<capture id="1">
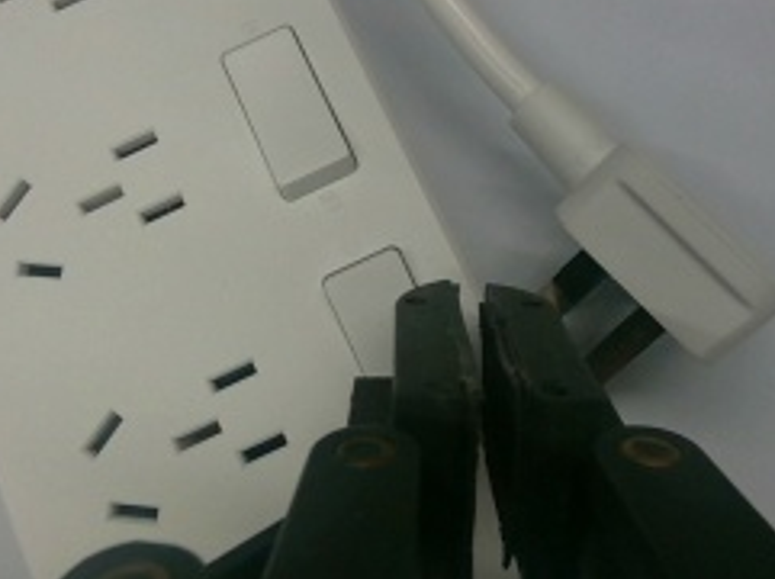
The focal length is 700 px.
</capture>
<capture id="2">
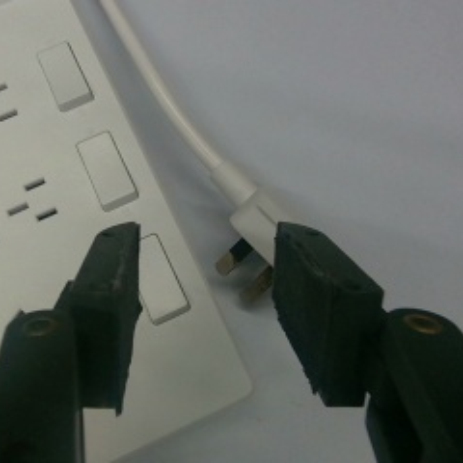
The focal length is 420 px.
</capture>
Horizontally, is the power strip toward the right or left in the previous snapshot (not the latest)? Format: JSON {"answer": "left"}
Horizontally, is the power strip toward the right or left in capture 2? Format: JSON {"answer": "left"}
